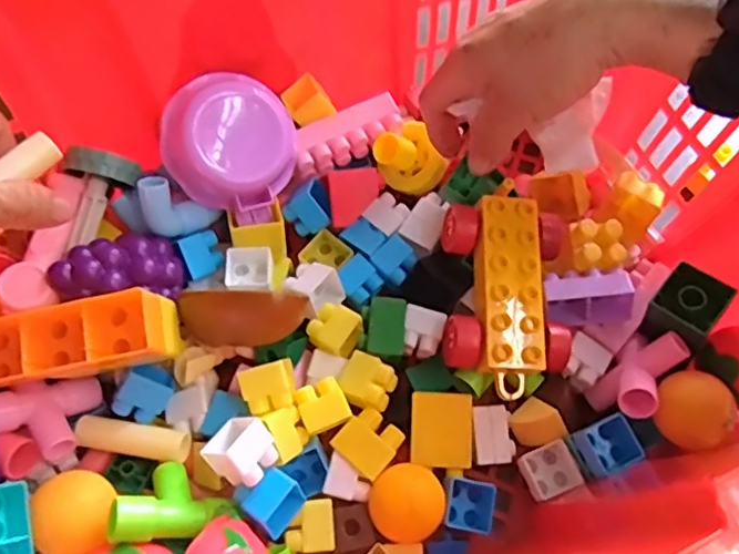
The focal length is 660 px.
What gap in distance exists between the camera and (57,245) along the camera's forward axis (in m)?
0.34

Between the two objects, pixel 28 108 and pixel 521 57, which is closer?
pixel 521 57

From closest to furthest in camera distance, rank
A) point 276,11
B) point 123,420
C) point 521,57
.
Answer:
point 521,57 < point 123,420 < point 276,11

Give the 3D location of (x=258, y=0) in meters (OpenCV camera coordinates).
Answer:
(-0.059, -0.148, 0.352)

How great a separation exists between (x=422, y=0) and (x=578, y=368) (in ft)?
0.78

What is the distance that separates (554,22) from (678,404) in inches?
7.64

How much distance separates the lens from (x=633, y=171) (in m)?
0.39

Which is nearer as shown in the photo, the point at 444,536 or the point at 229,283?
the point at 444,536

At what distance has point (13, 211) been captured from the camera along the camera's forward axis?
279 millimetres

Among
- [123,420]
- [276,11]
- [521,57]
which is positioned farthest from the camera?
[276,11]

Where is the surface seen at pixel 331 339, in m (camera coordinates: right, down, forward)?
(-0.020, 0.033, 0.348)

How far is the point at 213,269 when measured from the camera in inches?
14.39

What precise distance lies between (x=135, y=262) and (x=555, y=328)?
22.2 centimetres

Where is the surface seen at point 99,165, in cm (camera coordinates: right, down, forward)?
(-14.0, -5.8, 34.2)

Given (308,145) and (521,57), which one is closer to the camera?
(521,57)

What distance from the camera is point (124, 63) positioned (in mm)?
344

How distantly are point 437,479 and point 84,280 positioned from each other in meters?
0.20

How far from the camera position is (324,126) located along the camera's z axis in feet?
1.29

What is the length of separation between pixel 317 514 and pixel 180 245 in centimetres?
15.7

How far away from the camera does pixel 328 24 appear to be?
0.38 m

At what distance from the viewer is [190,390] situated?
342 mm

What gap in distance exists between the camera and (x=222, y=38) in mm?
362

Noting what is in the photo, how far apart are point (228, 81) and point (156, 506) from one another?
21.8 cm
